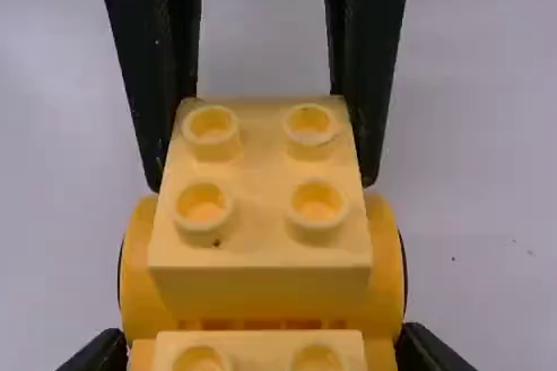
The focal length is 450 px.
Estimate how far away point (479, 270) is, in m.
0.119
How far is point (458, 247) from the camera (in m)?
0.124
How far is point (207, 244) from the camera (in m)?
0.068
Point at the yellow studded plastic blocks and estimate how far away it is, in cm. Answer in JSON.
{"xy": [259, 240], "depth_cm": 6.8}
